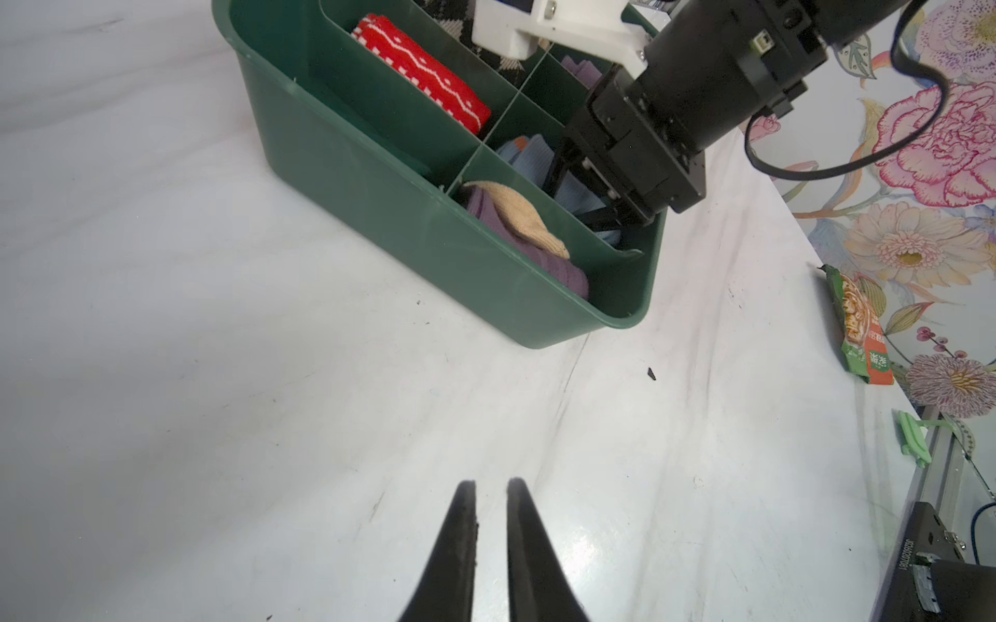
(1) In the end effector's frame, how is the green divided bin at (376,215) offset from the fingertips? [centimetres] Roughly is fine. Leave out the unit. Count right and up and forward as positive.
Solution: -6, 4, 13
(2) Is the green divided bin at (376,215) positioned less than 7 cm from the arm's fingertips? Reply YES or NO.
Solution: NO
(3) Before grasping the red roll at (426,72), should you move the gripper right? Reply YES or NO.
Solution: NO
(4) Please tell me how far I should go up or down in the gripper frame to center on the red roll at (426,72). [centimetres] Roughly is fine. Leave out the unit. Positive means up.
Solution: 11
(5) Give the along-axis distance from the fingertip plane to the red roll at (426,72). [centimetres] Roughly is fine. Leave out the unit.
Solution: 19
